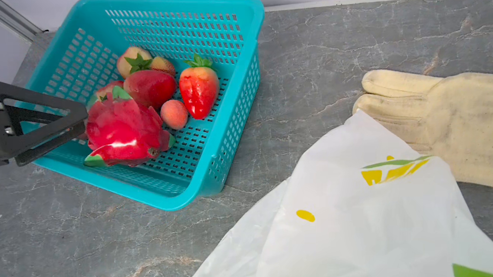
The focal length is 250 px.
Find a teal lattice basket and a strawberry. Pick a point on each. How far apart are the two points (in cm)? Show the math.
Teal lattice basket: pixel (177, 26), depth ≈ 37.9 cm
Strawberry: pixel (197, 78), depth ≈ 37.3 cm
Difference in the image plane ≈ 8.3 cm
Depth difference = 37.9 − 37.3 = 0.6 cm
Total distance = √(difference in the image plane² + depth difference²) = √(8.3² + 0.6²) = 8.3 cm
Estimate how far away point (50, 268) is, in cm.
39.9
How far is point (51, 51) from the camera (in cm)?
37.0
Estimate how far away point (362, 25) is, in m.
0.384
